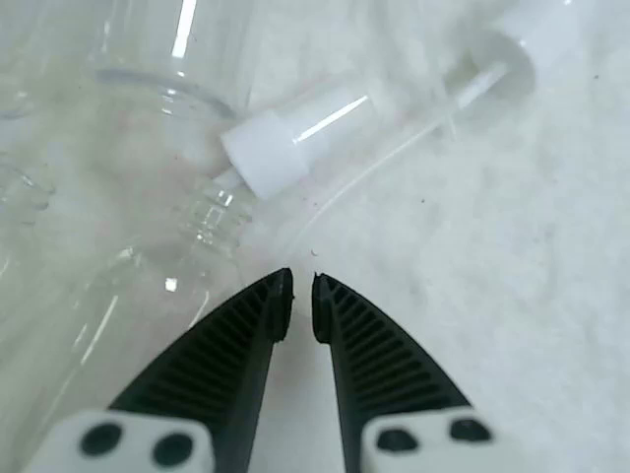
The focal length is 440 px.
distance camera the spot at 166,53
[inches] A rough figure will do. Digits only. 6
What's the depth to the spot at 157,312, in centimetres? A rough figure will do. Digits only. 14
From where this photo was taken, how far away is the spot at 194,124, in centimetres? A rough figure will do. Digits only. 15
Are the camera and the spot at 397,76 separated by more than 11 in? no
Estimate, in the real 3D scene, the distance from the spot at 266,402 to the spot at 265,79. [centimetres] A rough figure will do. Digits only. 10
